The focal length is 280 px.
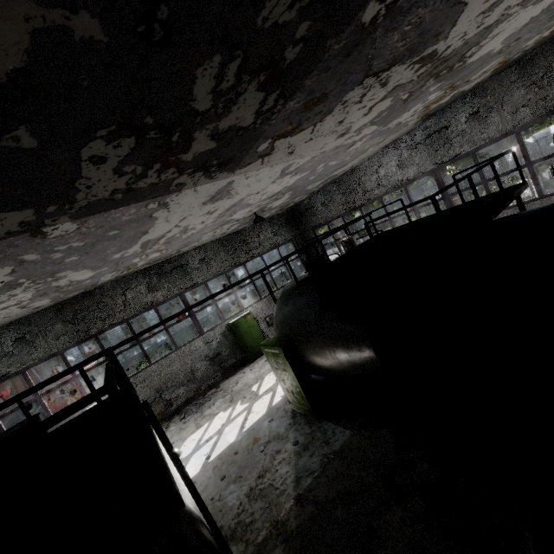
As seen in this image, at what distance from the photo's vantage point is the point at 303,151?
23.3ft

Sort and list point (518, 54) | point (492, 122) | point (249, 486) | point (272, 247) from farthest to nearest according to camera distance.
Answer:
point (272, 247) > point (492, 122) > point (518, 54) > point (249, 486)

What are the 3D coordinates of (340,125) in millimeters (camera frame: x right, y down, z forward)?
(1492, -3542, 6496)

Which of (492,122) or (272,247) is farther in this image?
(272,247)

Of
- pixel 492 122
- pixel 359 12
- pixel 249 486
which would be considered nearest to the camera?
pixel 359 12

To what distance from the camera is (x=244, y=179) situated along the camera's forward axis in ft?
23.1

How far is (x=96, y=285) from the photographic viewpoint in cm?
1177

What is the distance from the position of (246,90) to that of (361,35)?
62.7 inches

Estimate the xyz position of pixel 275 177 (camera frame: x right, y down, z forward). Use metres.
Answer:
(-0.04, -3.00, 8.38)

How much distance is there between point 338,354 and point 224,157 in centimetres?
511

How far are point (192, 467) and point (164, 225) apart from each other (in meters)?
7.46

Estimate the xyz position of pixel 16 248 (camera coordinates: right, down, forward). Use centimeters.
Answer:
(-442, -48, 469)

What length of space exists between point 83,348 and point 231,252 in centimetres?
4273

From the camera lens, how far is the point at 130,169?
155 inches

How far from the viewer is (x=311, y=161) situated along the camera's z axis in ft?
27.8

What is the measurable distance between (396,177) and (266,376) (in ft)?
35.3

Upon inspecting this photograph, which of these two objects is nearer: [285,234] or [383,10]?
[383,10]

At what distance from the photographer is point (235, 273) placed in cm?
4159

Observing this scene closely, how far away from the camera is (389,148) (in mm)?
12203

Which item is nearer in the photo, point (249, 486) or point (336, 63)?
point (336, 63)

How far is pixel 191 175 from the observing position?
5180 mm

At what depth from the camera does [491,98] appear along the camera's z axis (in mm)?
9117

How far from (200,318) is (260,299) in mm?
20429
